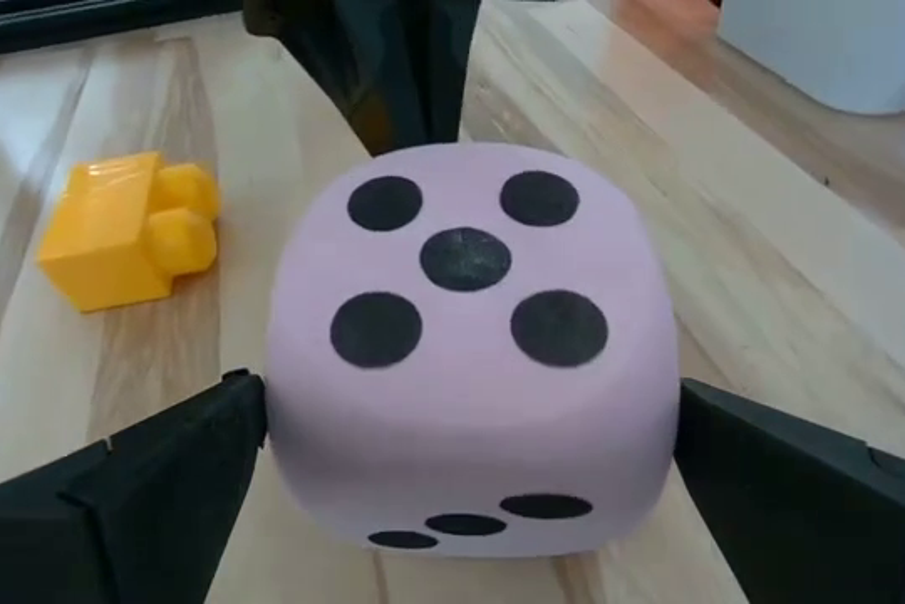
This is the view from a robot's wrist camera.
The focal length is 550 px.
what's the in-plane offset to the white bin near column 848, row 49 from the tool tip's line Right: 191 mm, then up: 78 mm
How far the fingers are from the pink die? Roughly 19 mm
Advance the TCP 100 mm along its approach direction: would it remain short of the white bin near column 848, row 49? Write 1 for yes and 0 for no. 1
